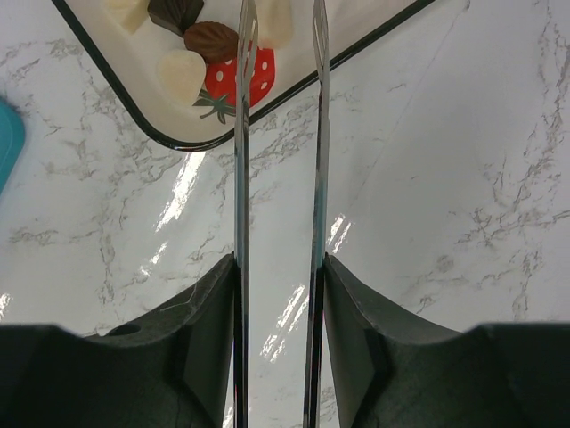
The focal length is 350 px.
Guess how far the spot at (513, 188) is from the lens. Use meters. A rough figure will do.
0.24 m.
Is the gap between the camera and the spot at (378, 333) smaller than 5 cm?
Nope.
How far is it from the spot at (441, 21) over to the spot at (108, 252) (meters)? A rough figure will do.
0.28 m or so.
